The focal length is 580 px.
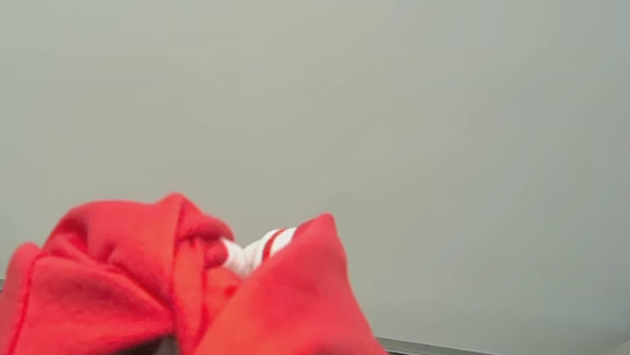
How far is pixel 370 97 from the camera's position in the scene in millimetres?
582

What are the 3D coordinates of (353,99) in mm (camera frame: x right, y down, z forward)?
(33, -73, 584)

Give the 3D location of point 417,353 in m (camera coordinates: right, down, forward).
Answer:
(0.120, 0.210, 0.713)

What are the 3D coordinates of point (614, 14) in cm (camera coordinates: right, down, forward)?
(23.3, -12.8, 54.2)

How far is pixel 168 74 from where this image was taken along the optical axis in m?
0.583

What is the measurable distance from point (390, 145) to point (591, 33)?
0.181m

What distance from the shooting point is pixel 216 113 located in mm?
598

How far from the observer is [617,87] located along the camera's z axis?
567 mm

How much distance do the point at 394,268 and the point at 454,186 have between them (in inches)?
4.45

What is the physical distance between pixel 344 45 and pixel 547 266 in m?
0.308

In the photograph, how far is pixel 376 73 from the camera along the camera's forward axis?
57.2 cm

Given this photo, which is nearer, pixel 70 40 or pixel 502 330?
pixel 70 40

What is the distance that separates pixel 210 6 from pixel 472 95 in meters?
0.252

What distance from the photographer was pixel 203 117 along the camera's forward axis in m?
0.602

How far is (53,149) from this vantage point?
2.071ft

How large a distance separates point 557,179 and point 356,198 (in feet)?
0.596

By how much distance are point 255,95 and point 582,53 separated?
27.8cm

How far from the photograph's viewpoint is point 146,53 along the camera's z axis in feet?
1.885

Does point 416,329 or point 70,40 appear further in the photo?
point 416,329

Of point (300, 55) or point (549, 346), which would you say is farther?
point (549, 346)

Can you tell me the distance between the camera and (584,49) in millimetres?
555
